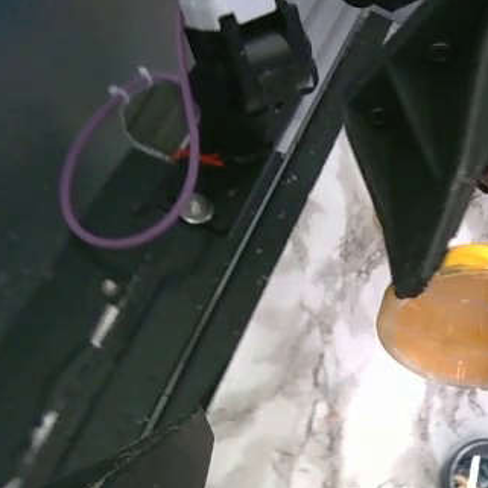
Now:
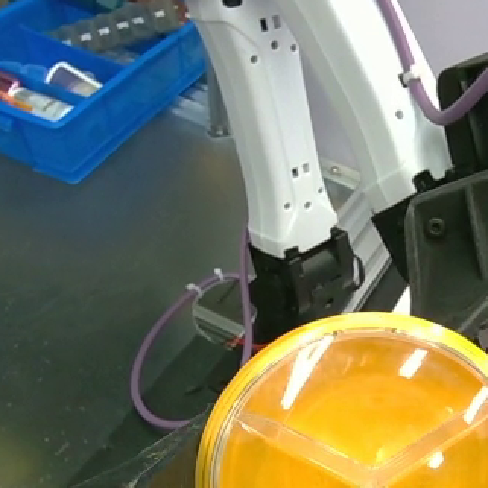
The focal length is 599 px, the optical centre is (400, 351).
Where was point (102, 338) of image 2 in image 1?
[18, 154]
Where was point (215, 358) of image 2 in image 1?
[157, 173]
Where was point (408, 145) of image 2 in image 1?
out of view
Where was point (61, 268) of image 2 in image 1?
out of view
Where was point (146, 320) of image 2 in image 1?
[67, 131]
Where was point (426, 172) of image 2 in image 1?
out of view
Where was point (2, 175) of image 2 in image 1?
out of view
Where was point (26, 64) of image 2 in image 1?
out of view
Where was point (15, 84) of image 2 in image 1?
out of view
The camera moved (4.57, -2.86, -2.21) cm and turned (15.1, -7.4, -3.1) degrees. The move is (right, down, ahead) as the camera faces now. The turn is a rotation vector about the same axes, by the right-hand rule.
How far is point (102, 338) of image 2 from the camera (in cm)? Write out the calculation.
Same point in image 1: (18, 154)
Lens distortion: too large to triangulate
Depth ≈ 59.1 cm
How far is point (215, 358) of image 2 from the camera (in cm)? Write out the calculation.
Same point in image 1: (157, 173)
Lens distortion: small
Corrected for the turn = (157, 173) rotated by (-15.1, 7.4, 3.1) degrees = (256, 330)
Disparity in x = 256 − 215 = 41 px
Pixels from centre = 256 − 400 = -144 px
Depth = (focal length × move right − pixels from centre × move ahead) ÷ disparity = (599 × 4.57 − (-144) × (-2.21)) ÷ 41 = (2737.43 − 318.24) ÷ 41 = 2419.19 ÷ 41 = 59.0 cm
